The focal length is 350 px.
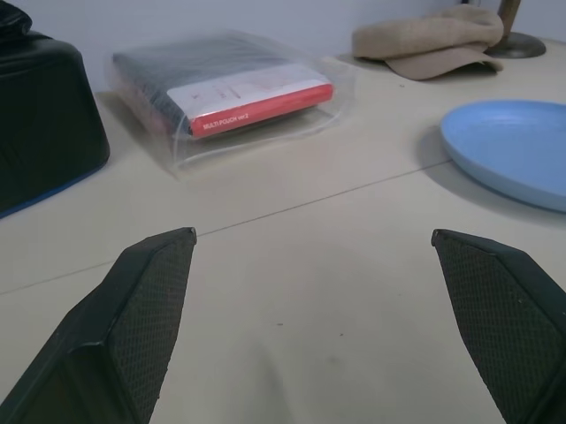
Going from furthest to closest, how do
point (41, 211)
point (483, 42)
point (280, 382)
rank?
point (483, 42) → point (41, 211) → point (280, 382)

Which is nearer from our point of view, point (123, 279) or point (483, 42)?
point (123, 279)

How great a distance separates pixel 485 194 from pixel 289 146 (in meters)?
0.194

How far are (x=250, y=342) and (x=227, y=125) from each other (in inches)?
8.91

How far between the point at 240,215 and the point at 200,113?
118 mm

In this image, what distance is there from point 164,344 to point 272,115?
317 millimetres

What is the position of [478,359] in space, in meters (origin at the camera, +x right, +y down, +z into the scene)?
(0.044, 0.034, 0.079)

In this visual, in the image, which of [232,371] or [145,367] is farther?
[232,371]

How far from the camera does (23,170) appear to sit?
0.301 metres

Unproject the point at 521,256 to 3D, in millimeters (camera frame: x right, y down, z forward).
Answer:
(51, 10, 75)

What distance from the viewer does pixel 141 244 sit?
8.3 centimetres

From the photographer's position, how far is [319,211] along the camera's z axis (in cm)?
28.0

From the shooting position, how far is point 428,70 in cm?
52.1

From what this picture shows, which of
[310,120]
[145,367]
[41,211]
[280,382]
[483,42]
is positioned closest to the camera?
[145,367]

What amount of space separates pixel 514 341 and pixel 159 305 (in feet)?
0.236

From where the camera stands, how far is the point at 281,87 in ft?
1.212

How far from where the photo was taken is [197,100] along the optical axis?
0.344 m

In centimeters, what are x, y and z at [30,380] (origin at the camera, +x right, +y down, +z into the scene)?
(-3.9, 2.6, 5.2)

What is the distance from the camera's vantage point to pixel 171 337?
8.0cm

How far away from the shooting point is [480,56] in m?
0.511

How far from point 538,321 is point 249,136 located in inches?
14.07

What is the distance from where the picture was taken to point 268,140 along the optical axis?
387mm

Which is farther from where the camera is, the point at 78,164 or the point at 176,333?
the point at 78,164
